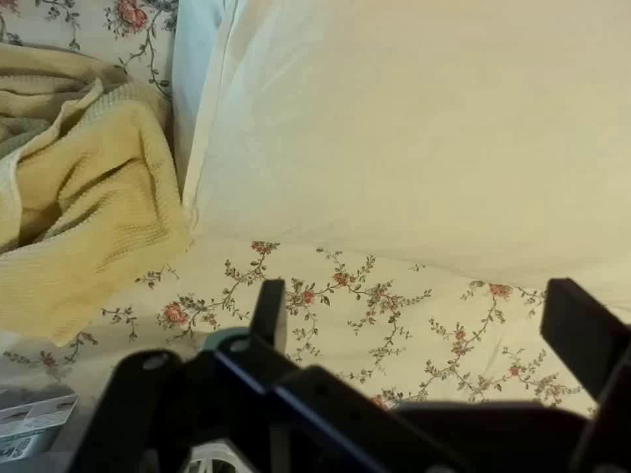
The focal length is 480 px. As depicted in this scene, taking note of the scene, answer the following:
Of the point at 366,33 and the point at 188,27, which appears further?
the point at 188,27

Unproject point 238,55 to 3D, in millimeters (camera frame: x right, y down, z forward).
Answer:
(-67, -158, 423)

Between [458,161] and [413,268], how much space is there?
0.698ft

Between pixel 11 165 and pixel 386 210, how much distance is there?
1.176 ft

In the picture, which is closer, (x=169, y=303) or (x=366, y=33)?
(x=366, y=33)

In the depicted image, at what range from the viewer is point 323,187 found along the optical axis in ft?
1.621

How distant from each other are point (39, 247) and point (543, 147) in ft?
1.608

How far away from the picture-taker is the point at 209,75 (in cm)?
43.7

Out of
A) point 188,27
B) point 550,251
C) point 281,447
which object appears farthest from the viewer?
point 550,251

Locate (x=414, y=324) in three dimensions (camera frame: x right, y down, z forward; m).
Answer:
(0.141, 0.126, 0.684)

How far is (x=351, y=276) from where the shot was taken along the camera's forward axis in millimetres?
643

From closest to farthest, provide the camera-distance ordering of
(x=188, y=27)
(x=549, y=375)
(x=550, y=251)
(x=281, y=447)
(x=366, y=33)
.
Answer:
(x=281, y=447) < (x=366, y=33) < (x=188, y=27) < (x=550, y=251) < (x=549, y=375)

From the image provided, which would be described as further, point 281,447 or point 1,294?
point 1,294

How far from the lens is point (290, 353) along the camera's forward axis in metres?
0.679

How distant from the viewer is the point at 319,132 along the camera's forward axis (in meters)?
0.457

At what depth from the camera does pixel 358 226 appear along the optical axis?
0.527 metres

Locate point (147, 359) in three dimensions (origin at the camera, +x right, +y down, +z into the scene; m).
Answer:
(-0.037, 0.027, 0.106)

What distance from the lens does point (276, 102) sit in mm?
442

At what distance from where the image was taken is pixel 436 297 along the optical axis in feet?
2.206

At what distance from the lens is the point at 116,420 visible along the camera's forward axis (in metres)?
0.090

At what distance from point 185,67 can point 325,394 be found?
44.7 centimetres

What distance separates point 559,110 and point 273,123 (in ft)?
0.880

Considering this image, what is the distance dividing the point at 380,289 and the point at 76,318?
369 mm
